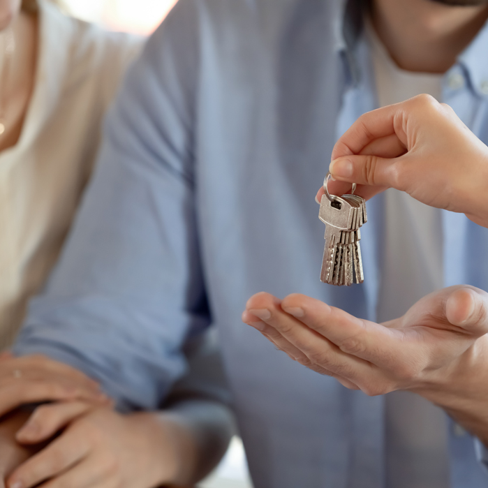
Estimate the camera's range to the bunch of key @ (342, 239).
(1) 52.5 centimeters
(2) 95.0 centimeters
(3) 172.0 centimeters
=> (1) 52.5 centimeters
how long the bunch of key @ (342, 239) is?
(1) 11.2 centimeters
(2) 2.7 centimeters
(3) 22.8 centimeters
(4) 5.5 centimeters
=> (4) 5.5 centimeters
